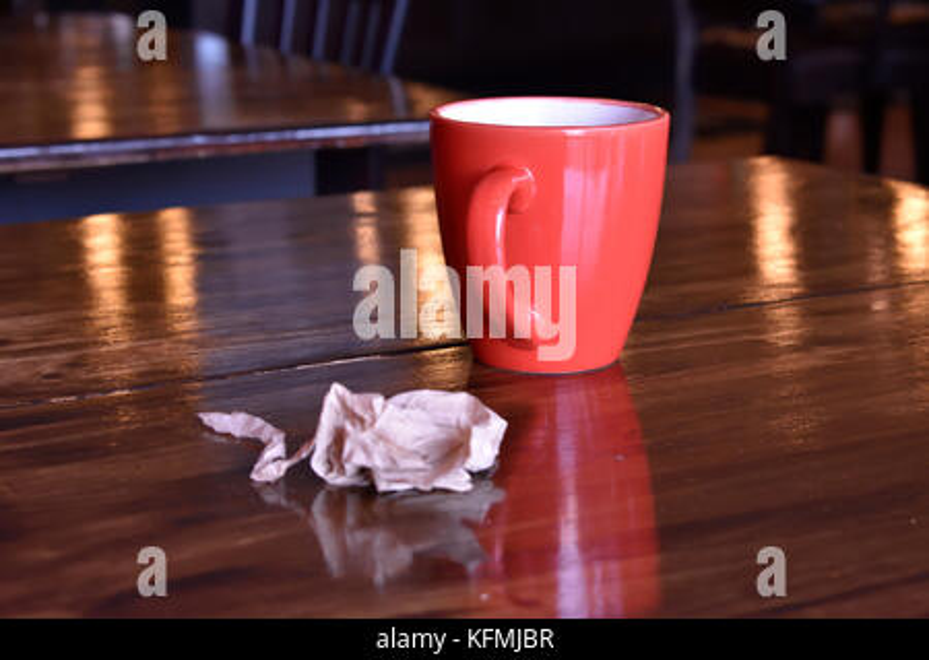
the red coffee mug at column 550, row 223 measured width: 83 mm.
length of the mug handle at column 492, row 236: 68 mm.
viewer distance to the red coffee mug at column 550, row 223: 747 mm.
the crumpled paper napkin at column 382, row 440 longest visible dimension: 102 mm.
